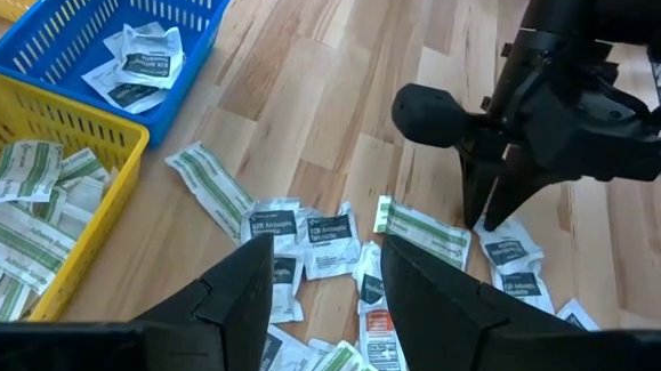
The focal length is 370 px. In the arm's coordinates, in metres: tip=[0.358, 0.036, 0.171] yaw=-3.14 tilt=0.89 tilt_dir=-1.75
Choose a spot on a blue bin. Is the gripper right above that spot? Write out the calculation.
Blue bin: pixel (50, 48)
Going straight down, the gripper lands at: (260, 340)
Error right in the image ≈ -0.172 m
Error up in the image ≈ 0.186 m
Image right, in the arm's axes = (cos(yaw), sin(yaw)) = (cos(-3.14), sin(-3.14)) = (-1.000, -0.002)
Image up, in the arm's axes = (-sin(yaw), cos(yaw)) = (0.002, -1.000)
Move = error right * image right + error up * image up = -0.172 * (-1.000, -0.002) + 0.186 * (0.002, -1.000) = (0.172, -0.186) m
New position = tip + move = (0.358, 0.036) + (0.172, -0.186) = (0.530, -0.150) m
Distance to move = sqrt(0.172^2 + (-0.186)^2) = 0.253 m
Lined up (within 0.02 m)? 0.253 >= 0.02, so no
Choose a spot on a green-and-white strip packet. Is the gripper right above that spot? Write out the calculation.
Green-and-white strip packet: pixel (444, 240)
Going straight down, the gripper lands at: (260, 340)
Error right in the image ≈ 0.150 m
Error up in the image ≈ 0.083 m
Image right, in the arm's axes = (cos(yaw), sin(yaw)) = (cos(-3.14), sin(-3.14)) = (-1.000, -0.002)
Image up, in the arm's axes = (-sin(yaw), cos(yaw)) = (0.002, -1.000)
Move = error right * image right + error up * image up = 0.150 * (-1.000, -0.002) + 0.083 * (0.002, -1.000) = (-0.150, -0.083) m
New position = tip + move = (0.358, 0.036) + (-0.150, -0.083) = (0.208, -0.047) m
Distance to move = sqrt((-0.150)^2 + (-0.083)^2) = 0.171 m
Lined up (within 0.02 m)? 0.171 >= 0.02, so no
